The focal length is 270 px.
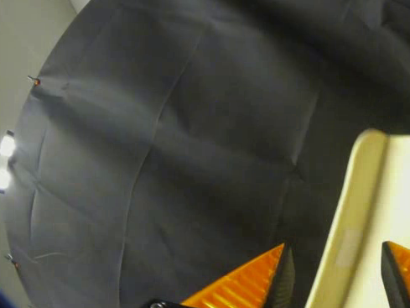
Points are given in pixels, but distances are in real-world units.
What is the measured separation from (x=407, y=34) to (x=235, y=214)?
0.734 meters

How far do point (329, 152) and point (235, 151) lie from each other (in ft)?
0.776

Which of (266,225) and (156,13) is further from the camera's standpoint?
(156,13)

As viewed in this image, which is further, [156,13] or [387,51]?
[156,13]

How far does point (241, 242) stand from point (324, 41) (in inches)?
26.11

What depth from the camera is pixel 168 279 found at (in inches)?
27.45

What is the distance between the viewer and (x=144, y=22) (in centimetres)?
82.7

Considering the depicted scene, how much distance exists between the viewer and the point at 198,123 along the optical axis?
0.732 m

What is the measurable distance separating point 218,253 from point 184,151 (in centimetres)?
30.5

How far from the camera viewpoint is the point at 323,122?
64.4cm

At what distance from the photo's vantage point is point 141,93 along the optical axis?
0.789 meters

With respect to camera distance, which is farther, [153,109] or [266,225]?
[153,109]

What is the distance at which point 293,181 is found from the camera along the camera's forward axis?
65.2cm

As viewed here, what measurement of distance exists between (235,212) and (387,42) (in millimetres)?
674

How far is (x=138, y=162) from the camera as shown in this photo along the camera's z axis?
0.759m

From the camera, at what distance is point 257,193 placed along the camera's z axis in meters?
0.669

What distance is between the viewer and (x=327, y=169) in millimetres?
631

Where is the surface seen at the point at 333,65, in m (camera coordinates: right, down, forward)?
(0.337, -0.285, 0.659)

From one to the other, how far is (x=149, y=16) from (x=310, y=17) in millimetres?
535

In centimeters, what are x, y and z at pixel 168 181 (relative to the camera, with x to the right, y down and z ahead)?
(-9.9, 7.9, 72.7)

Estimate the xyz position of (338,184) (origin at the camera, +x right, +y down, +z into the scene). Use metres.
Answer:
(0.326, 0.094, 0.619)
